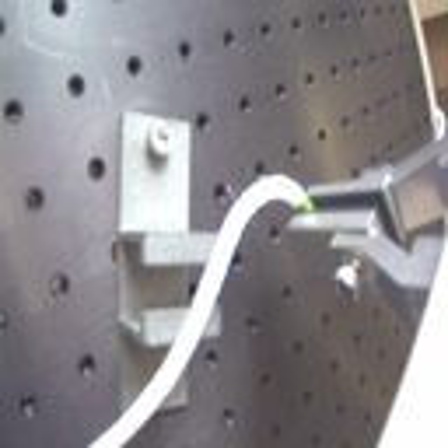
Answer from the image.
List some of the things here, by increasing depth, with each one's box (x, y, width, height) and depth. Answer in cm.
1. grey metal bracket: [119, 112, 98, 294], 11.1 cm
2. silver screw: [150, 122, 25, 36], 13.6 cm

